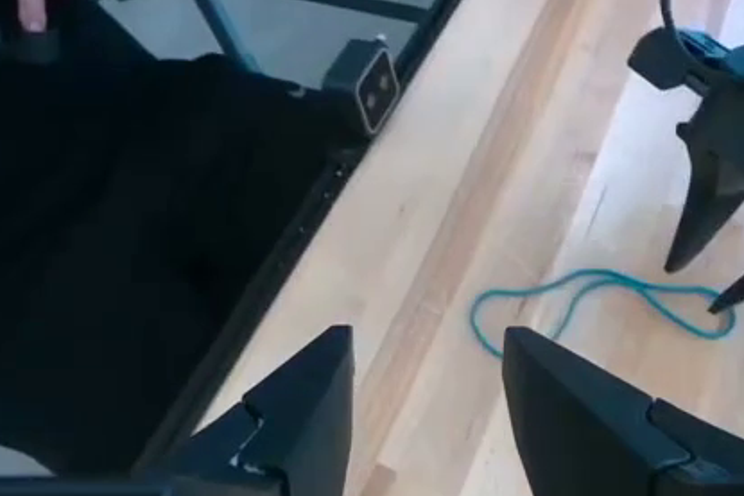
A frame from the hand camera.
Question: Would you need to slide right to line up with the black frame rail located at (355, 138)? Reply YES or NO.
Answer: NO

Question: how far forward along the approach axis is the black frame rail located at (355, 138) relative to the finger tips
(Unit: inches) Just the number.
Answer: 11.5

